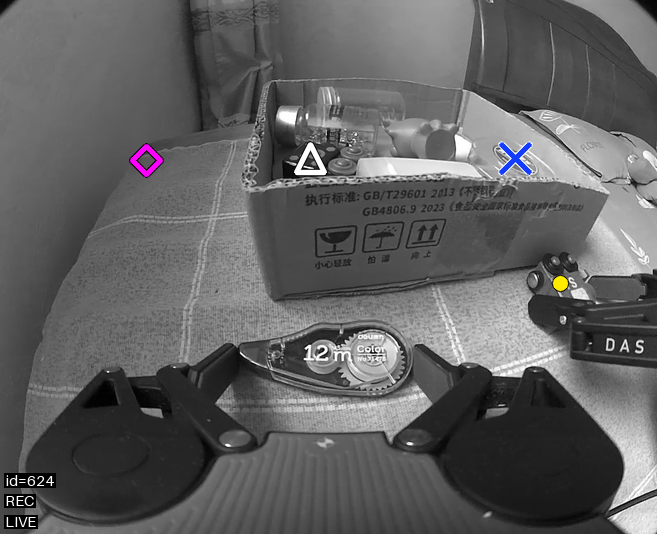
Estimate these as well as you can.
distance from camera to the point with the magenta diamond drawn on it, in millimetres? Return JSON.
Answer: {"result_mm": 302}
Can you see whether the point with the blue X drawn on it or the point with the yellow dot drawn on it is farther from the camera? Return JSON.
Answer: {"result": "point with the blue X drawn on it"}
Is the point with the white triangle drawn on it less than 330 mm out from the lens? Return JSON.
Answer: {"result": true}
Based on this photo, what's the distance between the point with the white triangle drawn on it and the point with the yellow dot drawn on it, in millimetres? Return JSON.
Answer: {"result_mm": 192}
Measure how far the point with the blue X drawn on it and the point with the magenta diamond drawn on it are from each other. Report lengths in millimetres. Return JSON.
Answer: {"result_mm": 384}
